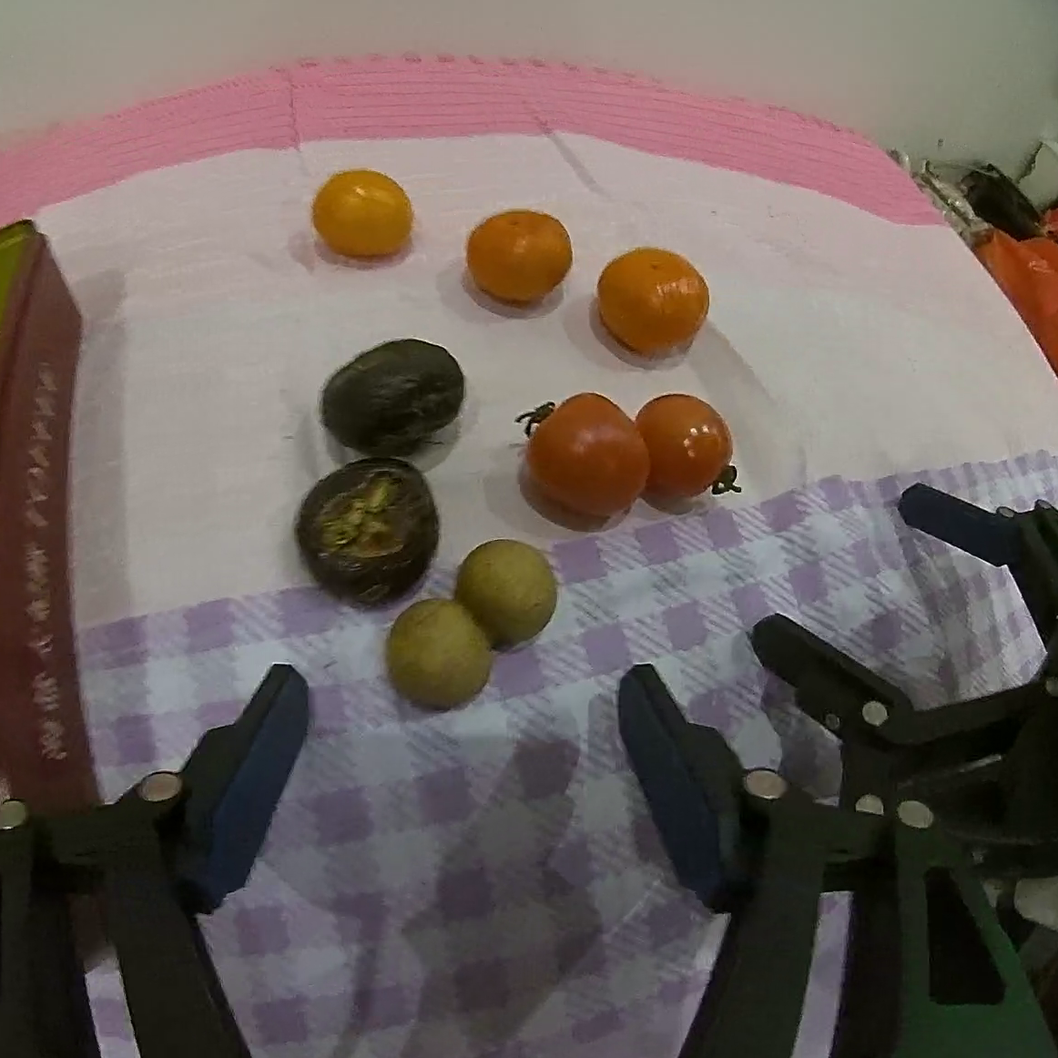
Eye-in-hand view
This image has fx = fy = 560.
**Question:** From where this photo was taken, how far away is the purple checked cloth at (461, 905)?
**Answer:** 11.2 cm from the camera.

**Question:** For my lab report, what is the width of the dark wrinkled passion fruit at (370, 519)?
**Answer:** I'd say 3.4 cm.

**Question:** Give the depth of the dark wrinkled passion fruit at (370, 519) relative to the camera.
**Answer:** Around 13.1 cm.

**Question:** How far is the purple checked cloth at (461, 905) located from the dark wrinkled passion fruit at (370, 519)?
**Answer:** Looks like 9.6 cm.

